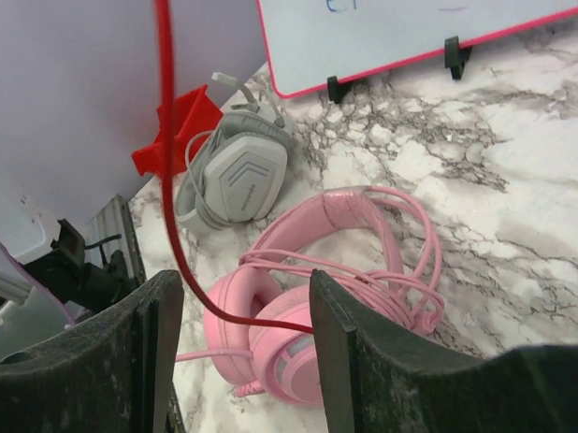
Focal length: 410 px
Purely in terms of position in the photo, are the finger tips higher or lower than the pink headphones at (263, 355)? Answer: higher
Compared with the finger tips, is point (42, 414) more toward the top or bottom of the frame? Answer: bottom
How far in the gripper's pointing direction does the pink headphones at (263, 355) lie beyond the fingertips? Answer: 3.1 cm
